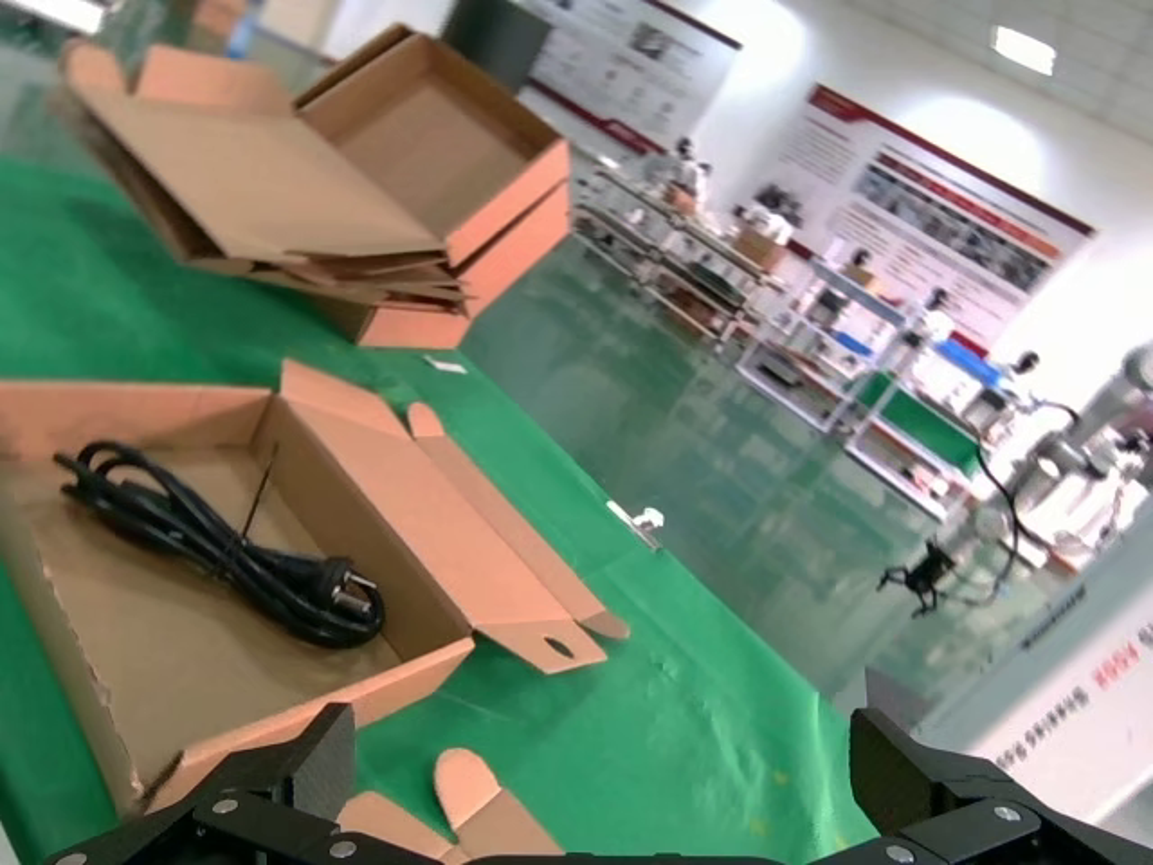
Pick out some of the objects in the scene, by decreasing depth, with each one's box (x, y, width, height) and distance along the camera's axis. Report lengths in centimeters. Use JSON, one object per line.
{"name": "wall poster", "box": [522, 0, 218, 153], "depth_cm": 591.1}
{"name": "wall poster", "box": [755, 86, 339, 265], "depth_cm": 520.9}
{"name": "metal shelf rack", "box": [576, 168, 208, 182], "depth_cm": 506.0}
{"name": "metal shelf rack", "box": [737, 258, 171, 176], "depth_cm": 484.0}
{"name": "ceiling light", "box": [993, 25, 65, 51], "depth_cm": 467.0}
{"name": "metal shelf rack", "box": [845, 377, 135, 144], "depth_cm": 449.7}
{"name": "open cardboard box", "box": [61, 27, 508, 281], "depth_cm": 77.3}
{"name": "black power cable", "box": [54, 442, 332, 207], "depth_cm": 39.8}
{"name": "open cardboard box", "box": [339, 750, 225, 115], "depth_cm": 37.9}
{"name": "open cardboard box", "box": [0, 364, 629, 447], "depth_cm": 35.0}

